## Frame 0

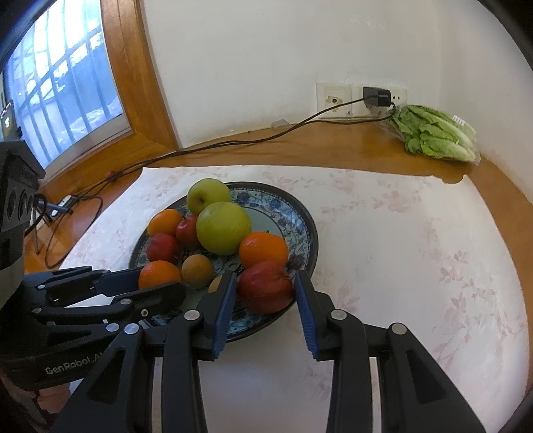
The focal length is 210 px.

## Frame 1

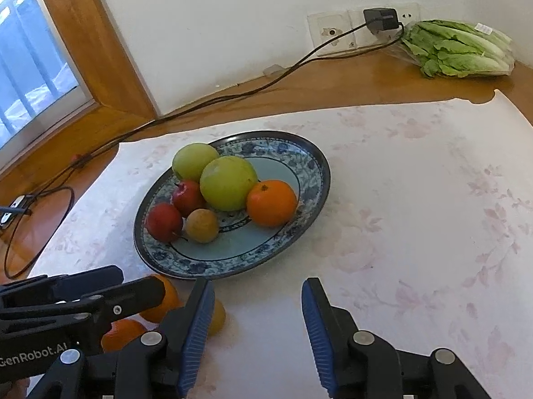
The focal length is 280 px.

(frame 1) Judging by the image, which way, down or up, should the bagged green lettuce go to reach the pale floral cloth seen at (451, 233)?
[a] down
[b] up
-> a
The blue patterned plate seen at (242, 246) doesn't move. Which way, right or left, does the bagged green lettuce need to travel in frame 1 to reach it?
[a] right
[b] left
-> b
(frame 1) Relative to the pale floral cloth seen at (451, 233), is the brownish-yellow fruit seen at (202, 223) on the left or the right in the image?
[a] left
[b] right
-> a
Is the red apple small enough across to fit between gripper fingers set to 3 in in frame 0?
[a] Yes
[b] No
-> a
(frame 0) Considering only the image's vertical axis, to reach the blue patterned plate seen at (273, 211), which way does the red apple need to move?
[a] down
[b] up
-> b
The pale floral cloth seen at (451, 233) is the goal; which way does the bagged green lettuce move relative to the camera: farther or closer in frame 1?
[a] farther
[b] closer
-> b
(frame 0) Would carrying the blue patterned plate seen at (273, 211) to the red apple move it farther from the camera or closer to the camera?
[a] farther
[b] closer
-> b
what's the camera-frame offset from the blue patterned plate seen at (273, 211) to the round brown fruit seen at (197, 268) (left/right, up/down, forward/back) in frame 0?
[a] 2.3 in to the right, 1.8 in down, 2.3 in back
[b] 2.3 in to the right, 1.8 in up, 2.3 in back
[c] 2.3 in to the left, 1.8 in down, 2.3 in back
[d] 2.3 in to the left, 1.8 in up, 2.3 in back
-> c
